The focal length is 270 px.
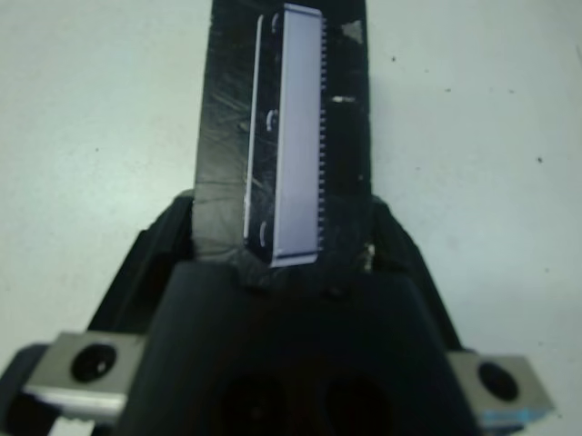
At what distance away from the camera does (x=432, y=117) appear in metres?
0.125

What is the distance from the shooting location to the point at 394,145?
12.1 centimetres

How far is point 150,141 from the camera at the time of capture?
4.28 inches

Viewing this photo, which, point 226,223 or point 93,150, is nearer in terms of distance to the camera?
point 226,223

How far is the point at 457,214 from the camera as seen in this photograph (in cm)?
11.9

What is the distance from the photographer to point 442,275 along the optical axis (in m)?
0.114

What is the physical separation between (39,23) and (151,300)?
0.133m

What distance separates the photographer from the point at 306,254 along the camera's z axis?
8.1cm

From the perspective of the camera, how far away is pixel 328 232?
0.084 metres

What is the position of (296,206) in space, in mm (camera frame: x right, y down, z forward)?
(7, -4, 85)

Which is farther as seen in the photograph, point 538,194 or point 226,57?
point 538,194

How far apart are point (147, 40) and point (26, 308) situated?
4.59 inches

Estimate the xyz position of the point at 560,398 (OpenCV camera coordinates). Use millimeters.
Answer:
(129, 81, 112)

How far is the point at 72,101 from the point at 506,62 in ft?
0.677

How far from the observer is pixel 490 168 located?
4.90 inches

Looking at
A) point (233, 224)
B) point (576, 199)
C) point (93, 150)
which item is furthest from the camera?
point (576, 199)

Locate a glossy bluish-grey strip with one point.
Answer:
(296,136)
